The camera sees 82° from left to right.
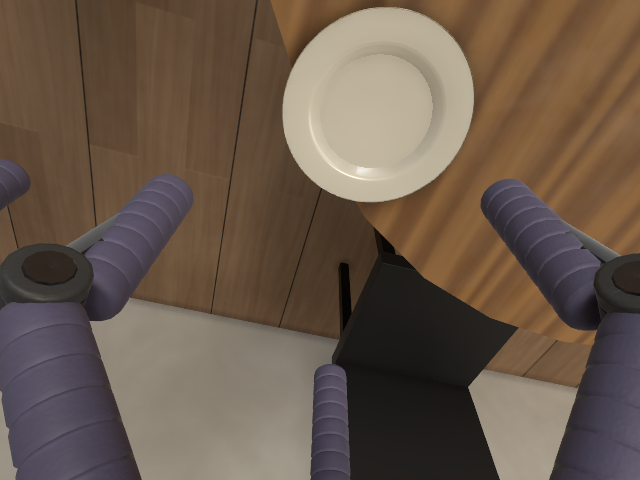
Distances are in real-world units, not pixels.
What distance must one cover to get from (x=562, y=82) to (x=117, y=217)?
0.445m

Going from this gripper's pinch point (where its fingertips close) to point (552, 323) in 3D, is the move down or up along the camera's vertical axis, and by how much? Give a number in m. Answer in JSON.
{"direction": "down", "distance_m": 0.121}

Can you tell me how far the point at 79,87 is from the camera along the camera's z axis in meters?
1.142

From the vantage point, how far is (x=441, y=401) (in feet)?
3.612

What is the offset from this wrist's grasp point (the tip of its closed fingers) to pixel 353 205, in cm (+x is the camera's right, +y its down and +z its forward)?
(11.8, -13.6, 122.6)

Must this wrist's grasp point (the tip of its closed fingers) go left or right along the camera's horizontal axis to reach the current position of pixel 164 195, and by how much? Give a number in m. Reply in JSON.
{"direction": "left", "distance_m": 0.047}

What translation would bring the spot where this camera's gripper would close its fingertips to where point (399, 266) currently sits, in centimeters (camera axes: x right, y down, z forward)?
(19.0, 5.5, 77.4)

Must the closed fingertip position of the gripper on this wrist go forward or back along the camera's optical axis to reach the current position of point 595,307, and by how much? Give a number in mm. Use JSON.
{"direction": "back", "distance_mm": 58}

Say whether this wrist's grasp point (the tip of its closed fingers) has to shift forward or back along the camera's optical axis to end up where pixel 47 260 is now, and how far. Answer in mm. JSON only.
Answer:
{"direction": "back", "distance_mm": 63}

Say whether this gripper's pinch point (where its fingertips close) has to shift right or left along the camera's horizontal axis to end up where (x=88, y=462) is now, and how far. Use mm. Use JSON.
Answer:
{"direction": "left", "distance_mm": 36}

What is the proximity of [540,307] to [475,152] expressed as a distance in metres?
0.290

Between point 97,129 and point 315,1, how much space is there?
1145mm

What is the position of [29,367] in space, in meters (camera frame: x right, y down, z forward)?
(-0.044, 0.019, 0.056)

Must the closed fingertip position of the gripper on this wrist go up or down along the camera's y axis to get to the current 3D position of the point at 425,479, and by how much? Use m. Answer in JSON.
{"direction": "down", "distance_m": 0.576}

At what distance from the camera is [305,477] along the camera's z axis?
1.249 m

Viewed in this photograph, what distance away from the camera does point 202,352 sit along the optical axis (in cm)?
152.5

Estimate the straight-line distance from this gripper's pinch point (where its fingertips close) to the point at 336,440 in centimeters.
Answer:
6.2

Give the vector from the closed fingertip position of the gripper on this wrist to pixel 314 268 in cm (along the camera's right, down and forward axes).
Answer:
(-2.8, 10.8, 140.0)

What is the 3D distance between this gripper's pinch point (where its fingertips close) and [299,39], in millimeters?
313

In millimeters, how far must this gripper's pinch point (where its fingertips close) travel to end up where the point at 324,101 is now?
304
